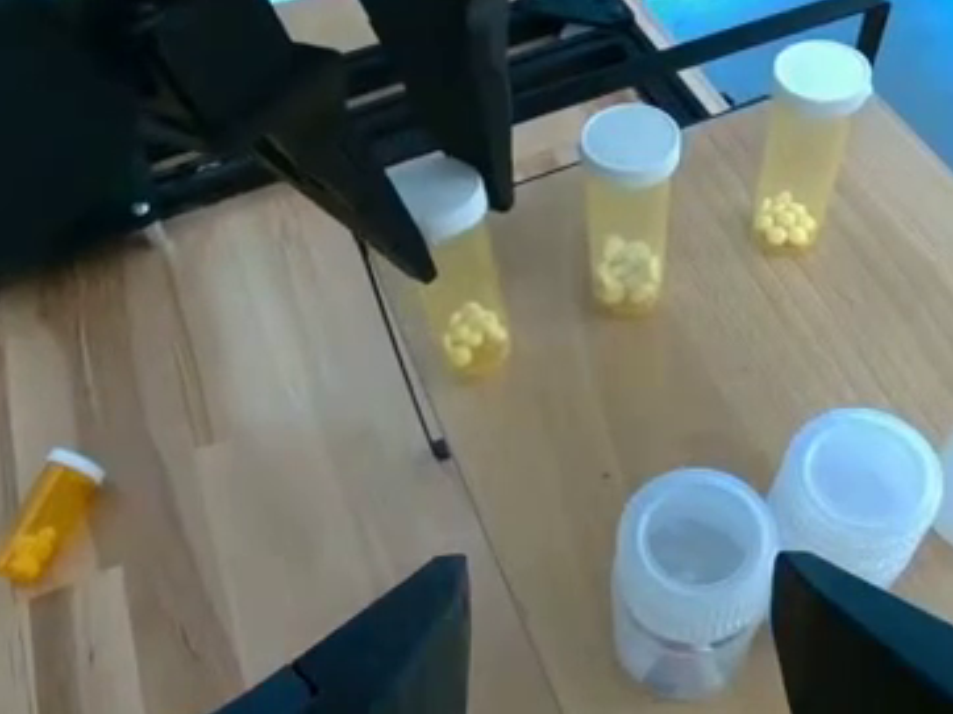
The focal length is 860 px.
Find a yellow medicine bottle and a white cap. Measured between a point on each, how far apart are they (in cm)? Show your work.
Yellow medicine bottle: at (820, 72), depth ≈ 23.6 cm
White cap: at (633, 135), depth ≈ 22.7 cm
Gap across the image ≈ 5.7 cm
Depth gap = 23.6 - 22.7 = 0.9 cm
Total distance = √(gap across the image² + depth gap²) = √(5.7² + 0.9²) = 5.8 cm
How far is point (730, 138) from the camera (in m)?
0.311
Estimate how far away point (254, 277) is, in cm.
48.8
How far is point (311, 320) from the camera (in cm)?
47.0
